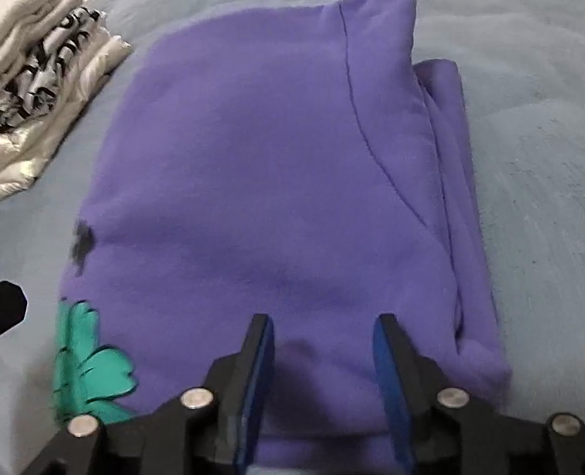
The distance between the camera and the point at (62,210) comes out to 36 cm.
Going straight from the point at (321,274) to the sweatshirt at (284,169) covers 5 cm.
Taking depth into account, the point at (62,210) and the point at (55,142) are 16 cm apart.
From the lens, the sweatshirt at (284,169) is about 17 cm away.
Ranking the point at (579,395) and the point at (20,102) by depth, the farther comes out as the point at (20,102).
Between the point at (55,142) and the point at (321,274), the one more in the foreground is the point at (321,274).
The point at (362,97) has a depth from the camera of 18 cm.
